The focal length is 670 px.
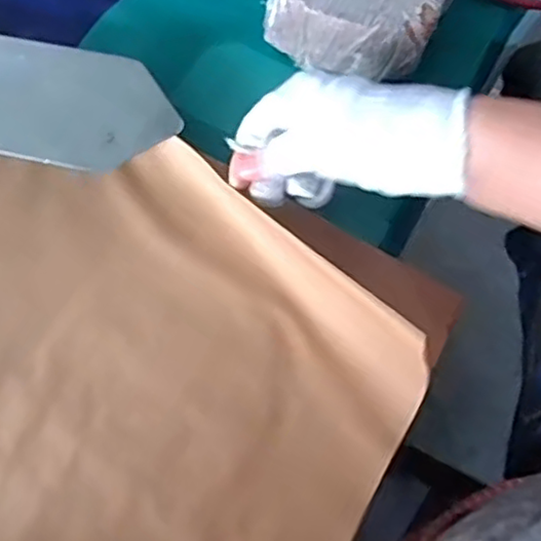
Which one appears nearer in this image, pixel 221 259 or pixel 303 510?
pixel 303 510

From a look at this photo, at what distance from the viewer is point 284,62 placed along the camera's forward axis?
51.6 cm

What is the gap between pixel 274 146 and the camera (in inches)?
15.83

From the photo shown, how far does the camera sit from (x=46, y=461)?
0.393 meters

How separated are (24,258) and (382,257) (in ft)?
0.778

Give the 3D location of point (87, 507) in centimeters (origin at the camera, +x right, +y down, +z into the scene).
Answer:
(-10.4, 13.1, 38.8)

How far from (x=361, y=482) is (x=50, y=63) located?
0.345m

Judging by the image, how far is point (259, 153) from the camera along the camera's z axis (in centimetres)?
40.5

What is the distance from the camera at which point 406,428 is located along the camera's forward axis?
0.413 m

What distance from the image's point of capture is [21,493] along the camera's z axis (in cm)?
38.6

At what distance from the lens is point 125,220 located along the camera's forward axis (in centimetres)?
44.6

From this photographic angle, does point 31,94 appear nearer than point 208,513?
No

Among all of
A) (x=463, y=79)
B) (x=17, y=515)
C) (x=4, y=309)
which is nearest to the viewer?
(x=17, y=515)

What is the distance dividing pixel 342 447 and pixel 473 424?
2.503 ft

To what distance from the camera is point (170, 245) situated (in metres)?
0.445

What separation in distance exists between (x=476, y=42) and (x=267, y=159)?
265 millimetres

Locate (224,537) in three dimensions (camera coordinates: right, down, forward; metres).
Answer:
(-0.027, 0.144, 0.392)

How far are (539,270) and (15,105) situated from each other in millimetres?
398

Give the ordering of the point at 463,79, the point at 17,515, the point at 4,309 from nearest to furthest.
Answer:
the point at 17,515, the point at 4,309, the point at 463,79

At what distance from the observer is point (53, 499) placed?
387 millimetres

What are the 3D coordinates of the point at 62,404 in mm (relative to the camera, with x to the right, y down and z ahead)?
(-126, 80, 406)

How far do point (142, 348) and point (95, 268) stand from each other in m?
0.061
